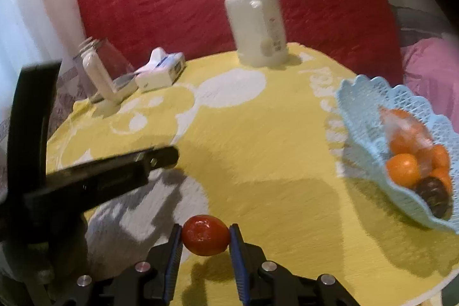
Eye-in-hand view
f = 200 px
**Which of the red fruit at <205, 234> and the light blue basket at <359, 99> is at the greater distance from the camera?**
The light blue basket.

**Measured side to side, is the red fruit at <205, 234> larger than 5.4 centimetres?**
No.

